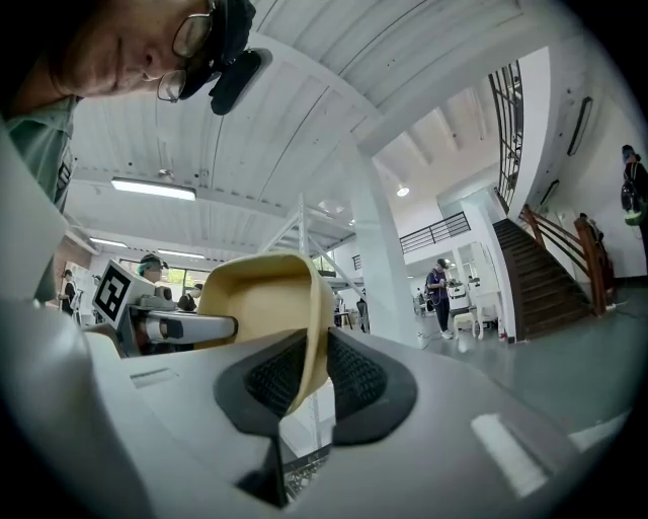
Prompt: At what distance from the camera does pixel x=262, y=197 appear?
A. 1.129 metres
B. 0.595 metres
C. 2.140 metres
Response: C. 2.140 metres

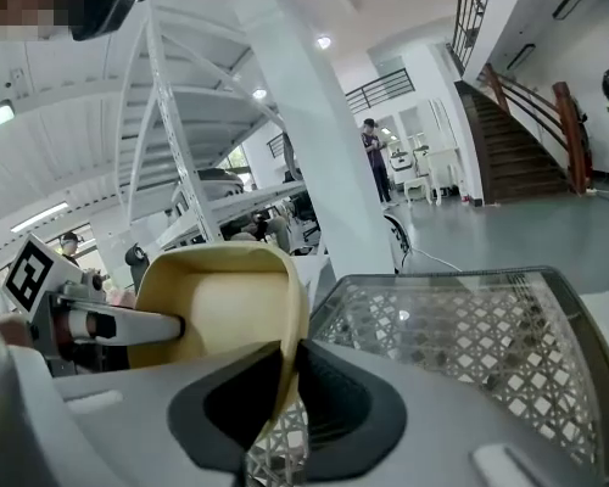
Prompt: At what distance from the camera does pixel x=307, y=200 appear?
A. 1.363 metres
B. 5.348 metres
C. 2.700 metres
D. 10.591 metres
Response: C. 2.700 metres

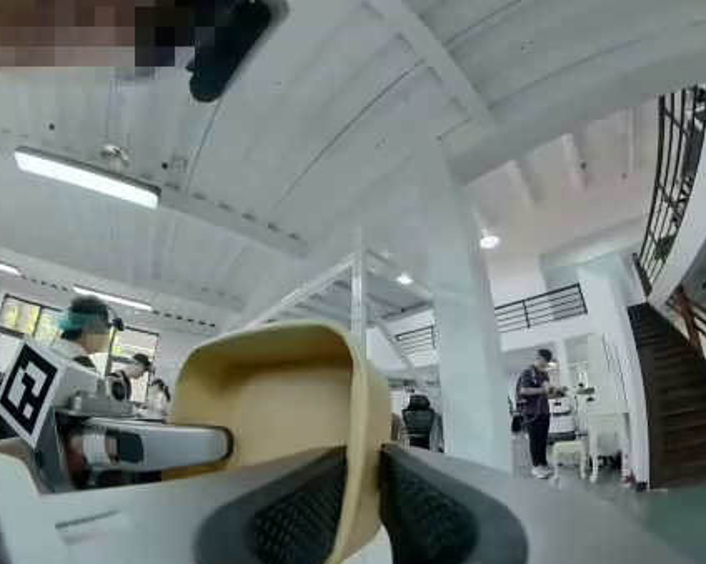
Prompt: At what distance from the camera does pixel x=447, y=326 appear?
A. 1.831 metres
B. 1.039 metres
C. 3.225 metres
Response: B. 1.039 metres

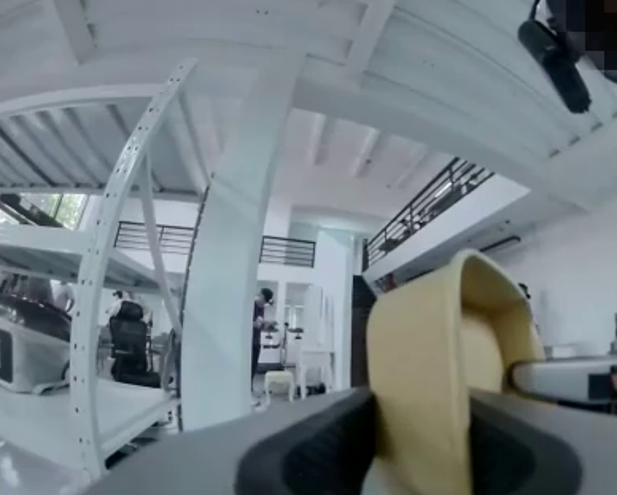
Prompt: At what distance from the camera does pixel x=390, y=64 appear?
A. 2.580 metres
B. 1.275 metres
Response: B. 1.275 metres

